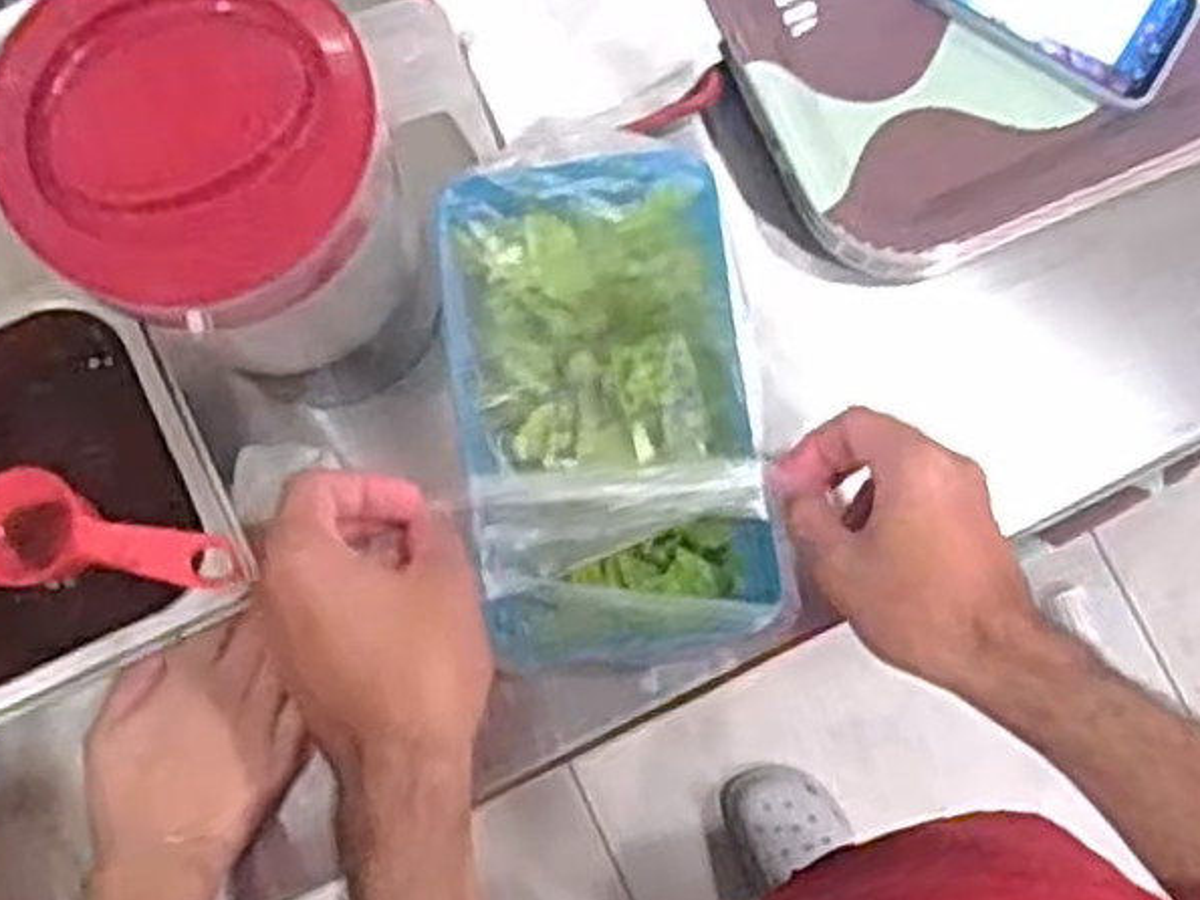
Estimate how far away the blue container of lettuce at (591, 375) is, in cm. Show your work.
Endpoints: (555, 154), (648, 668)
Physical span ≈ 23.4 cm
Span in pixels = sqrt((648 - 555)^2 + (668 - 154)^2) = 522 px
Focal length ≈ 1410 px
Distance from the camera = focal length * physical span / span in pixels = 1410 * 23.4 / 522 = 63.2 cm
